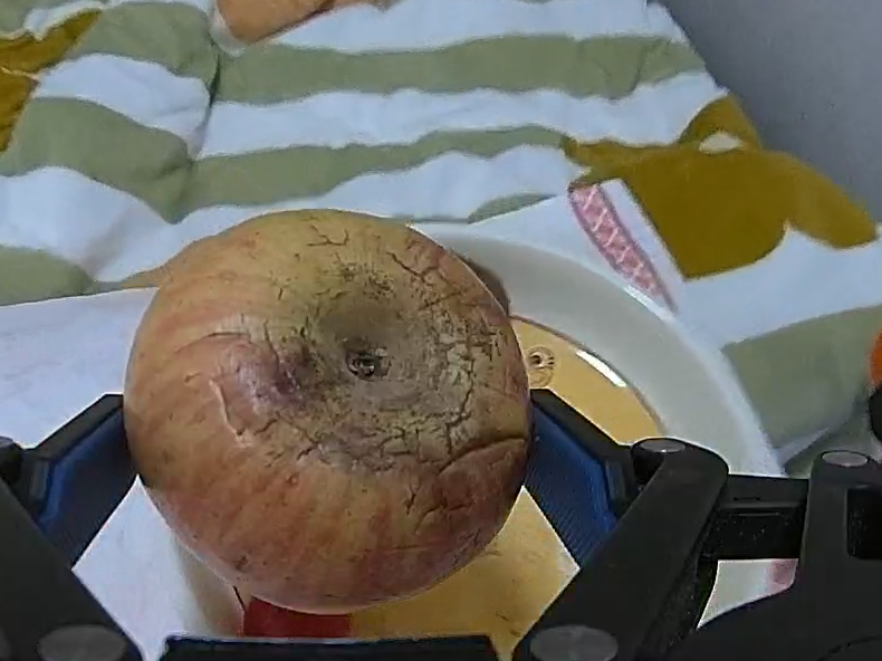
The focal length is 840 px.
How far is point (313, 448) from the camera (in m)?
0.11
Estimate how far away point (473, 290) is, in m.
0.14
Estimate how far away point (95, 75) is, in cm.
63.0
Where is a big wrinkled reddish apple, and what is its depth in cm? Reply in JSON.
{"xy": [327, 385], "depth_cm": 11.9}
